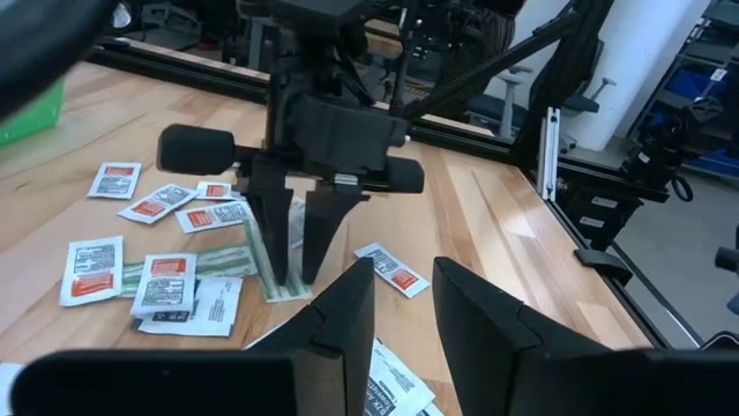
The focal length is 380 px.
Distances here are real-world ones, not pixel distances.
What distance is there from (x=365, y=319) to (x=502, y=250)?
1.121 ft

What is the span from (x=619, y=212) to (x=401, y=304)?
1.833 ft

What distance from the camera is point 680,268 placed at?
2121 millimetres

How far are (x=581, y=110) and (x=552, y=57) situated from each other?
11.839 ft

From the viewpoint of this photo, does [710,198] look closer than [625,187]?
No

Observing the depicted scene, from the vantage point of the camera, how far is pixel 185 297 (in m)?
0.242

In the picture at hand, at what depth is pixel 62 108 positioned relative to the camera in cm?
42.1

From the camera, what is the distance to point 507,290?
33.5 centimetres

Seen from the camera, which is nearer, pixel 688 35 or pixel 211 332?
pixel 211 332

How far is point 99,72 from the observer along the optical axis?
539mm

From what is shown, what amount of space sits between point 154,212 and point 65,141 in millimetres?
151

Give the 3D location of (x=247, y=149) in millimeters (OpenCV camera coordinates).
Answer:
(-82, -41, 247)

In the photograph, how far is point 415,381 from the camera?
22.9 centimetres

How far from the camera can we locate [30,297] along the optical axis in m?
0.216

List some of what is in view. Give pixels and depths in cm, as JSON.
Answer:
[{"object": "green-striped strip", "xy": [288, 289], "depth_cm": 27.2}]

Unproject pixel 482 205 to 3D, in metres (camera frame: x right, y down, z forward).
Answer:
(0.139, -0.008, 0.471)

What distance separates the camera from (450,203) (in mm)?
452

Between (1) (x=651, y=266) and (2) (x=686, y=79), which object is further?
(2) (x=686, y=79)
